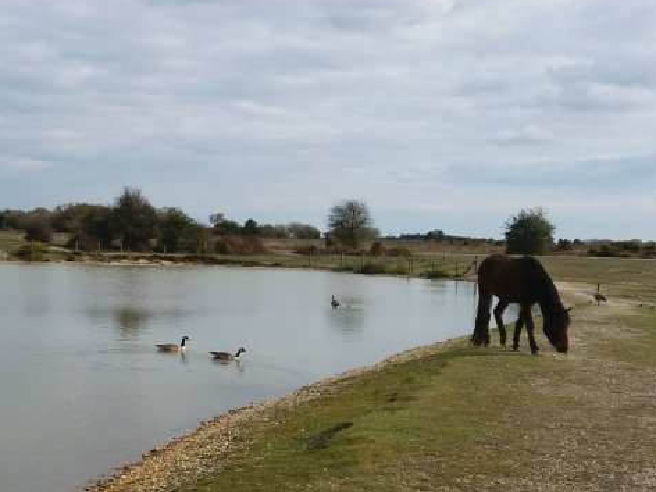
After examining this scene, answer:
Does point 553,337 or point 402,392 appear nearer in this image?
point 402,392

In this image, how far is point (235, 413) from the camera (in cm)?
1764

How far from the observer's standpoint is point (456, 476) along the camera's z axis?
10.2 meters

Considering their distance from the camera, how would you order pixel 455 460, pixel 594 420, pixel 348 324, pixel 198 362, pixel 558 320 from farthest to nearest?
1. pixel 348 324
2. pixel 198 362
3. pixel 558 320
4. pixel 594 420
5. pixel 455 460

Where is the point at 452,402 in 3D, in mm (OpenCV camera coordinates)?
(2139, 2776, 14573)

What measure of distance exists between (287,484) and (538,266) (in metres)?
12.5

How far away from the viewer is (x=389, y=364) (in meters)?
23.2

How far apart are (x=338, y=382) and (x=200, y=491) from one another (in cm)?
1069

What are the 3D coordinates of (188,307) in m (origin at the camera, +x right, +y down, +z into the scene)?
(-7.71, 3.42, 43.61)

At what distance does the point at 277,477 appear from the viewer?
10.2 metres

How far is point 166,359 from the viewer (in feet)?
83.8

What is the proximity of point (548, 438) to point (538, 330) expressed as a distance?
51.5 feet

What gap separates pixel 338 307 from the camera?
48.3 m

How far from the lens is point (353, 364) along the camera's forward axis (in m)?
26.4

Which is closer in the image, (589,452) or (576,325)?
(589,452)

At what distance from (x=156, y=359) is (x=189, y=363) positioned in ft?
3.92

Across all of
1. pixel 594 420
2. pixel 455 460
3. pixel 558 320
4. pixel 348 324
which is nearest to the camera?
pixel 455 460

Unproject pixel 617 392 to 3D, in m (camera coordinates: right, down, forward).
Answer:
(5.51, 2.88, 16.54)

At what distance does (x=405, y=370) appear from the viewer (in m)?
19.4

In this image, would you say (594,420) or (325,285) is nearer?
(594,420)

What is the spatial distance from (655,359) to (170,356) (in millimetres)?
14074

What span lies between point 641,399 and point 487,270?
258 inches

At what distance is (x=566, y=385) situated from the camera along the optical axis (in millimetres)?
16834
